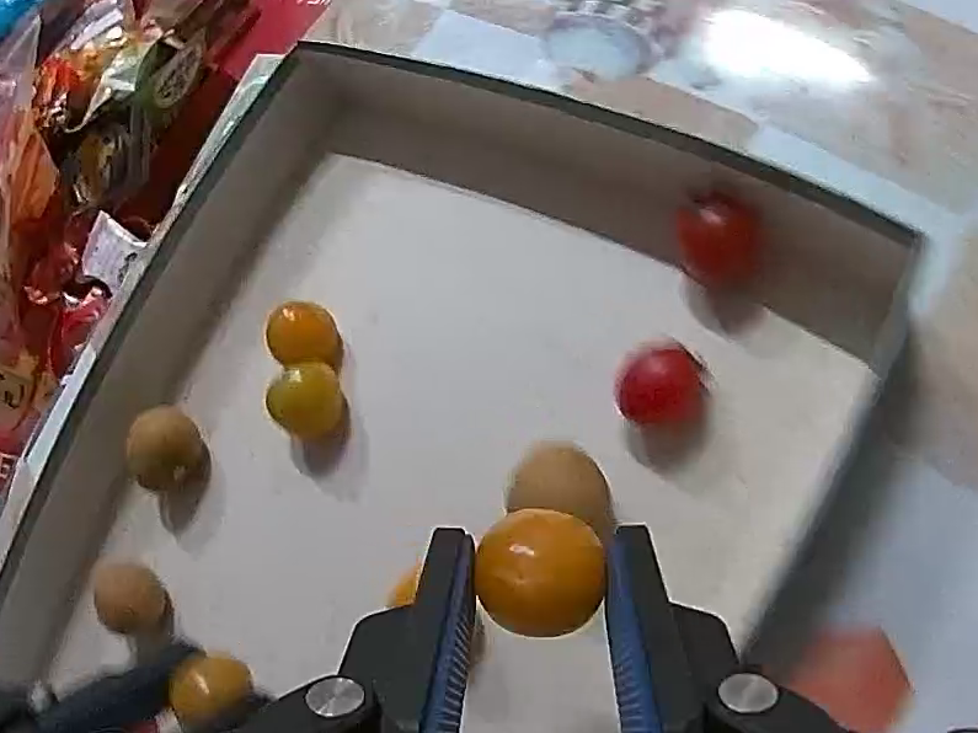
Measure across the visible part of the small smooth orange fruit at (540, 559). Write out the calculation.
Actual span: about 2.1 cm
Opposite edges: (540, 509), (540, 636)
Span in pixels = 636 - 509 = 127 px
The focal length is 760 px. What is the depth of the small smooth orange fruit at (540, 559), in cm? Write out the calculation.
Distance = focal length * actual span / span in pixels = 760 * 2.1 / 127 = 12.6 cm
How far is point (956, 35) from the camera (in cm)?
18.9
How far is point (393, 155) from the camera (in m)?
0.24
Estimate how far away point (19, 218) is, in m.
0.50
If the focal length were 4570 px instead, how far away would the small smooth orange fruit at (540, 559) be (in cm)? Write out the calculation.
Distance = focal length * actual span / span in pixels = 4570 * 2.1 / 127 = 75.6 cm
